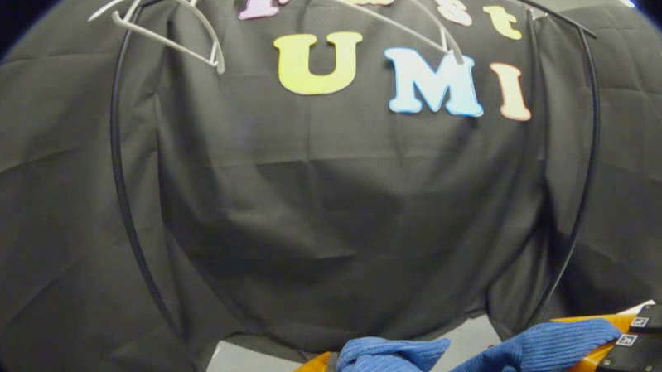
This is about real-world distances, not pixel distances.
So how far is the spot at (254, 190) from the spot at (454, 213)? roughly 0.670 m
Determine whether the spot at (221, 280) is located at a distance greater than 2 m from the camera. no
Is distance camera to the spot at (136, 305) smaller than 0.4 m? no
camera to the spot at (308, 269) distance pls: roughly 0.821 m
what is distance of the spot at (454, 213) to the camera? roughly 0.798 m
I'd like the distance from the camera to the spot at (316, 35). roughly 0.885 m
